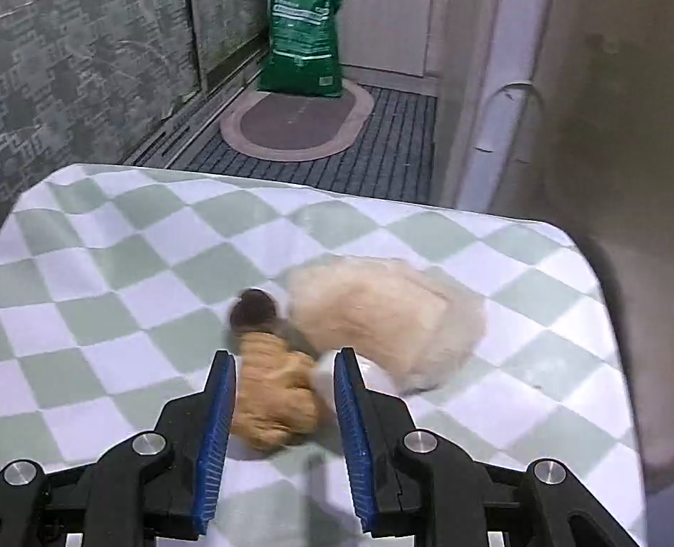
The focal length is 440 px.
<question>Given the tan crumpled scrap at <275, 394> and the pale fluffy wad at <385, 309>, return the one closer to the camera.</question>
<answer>the tan crumpled scrap</answer>
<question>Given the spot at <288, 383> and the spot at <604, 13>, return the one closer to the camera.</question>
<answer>the spot at <288, 383></answer>
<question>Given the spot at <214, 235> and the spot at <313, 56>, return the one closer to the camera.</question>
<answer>the spot at <214, 235></answer>
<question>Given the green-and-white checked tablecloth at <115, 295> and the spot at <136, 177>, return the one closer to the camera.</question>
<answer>the green-and-white checked tablecloth at <115, 295></answer>
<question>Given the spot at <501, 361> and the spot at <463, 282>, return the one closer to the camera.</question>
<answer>the spot at <501, 361></answer>
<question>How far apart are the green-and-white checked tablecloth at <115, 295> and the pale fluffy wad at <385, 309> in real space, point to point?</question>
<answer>124 mm</answer>
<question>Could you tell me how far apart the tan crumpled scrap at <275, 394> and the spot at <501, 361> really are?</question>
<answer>91 mm</answer>
